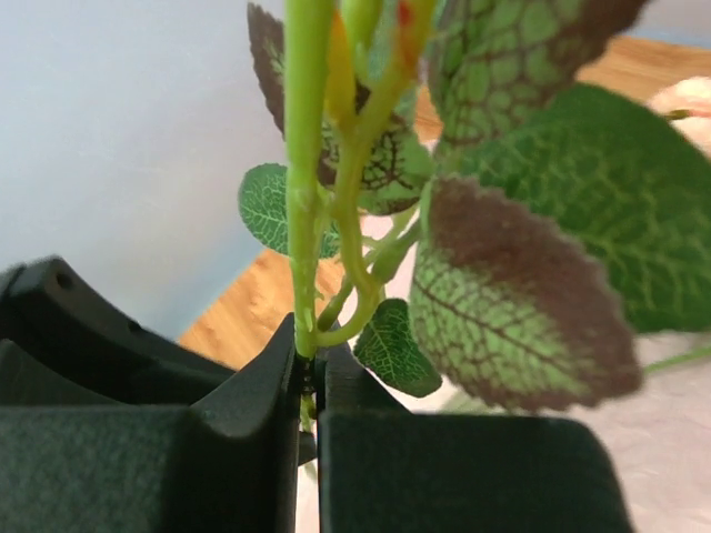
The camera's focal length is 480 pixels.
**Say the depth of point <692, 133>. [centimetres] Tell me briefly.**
Measured from the camera, point <692, 133> is 40.6 centimetres away.

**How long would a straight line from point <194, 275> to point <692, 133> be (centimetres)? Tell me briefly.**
In the real scene, point <194, 275> and point <692, 133> are separated by 61.4 centimetres, point to point.

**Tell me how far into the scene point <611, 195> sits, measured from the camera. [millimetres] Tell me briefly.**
Relative to the camera, point <611, 195> sits at a depth of 75 millimetres.

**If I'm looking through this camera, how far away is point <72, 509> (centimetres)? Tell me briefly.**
In camera coordinates, point <72, 509> has a depth of 2.9 centimetres.

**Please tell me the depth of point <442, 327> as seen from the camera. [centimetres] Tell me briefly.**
Point <442, 327> lies at roughly 8.2 centimetres from the camera.

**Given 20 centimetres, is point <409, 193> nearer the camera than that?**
yes

